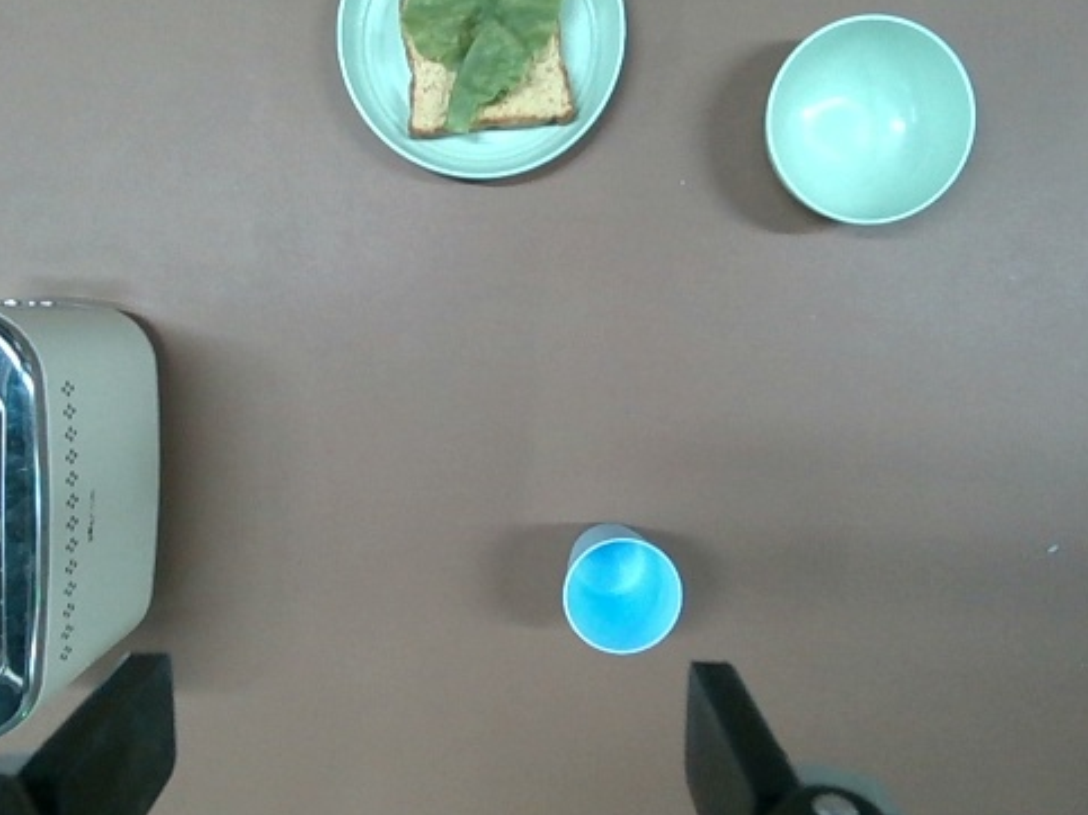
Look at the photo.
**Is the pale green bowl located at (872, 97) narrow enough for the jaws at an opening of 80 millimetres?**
No

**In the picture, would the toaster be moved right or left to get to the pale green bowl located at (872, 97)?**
Right

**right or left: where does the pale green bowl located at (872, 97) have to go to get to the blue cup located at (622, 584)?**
Left

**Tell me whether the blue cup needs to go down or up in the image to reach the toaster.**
Up

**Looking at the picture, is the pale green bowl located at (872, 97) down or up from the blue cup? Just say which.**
Up

